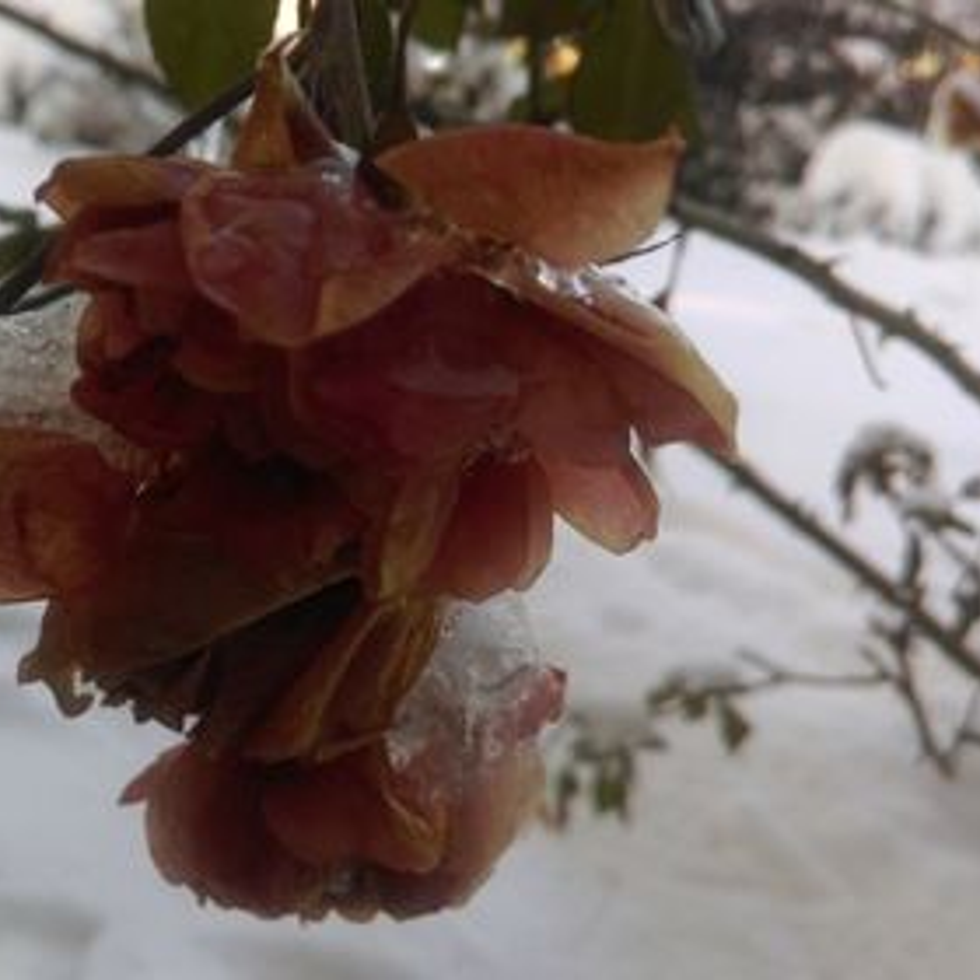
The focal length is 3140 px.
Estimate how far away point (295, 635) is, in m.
0.34
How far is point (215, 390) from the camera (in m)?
0.31
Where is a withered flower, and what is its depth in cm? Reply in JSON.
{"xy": [355, 379], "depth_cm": 30.1}
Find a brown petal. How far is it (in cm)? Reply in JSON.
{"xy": [197, 572], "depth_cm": 32.0}
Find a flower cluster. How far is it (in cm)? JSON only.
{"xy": [225, 509], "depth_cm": 31.5}
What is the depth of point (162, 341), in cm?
31.1
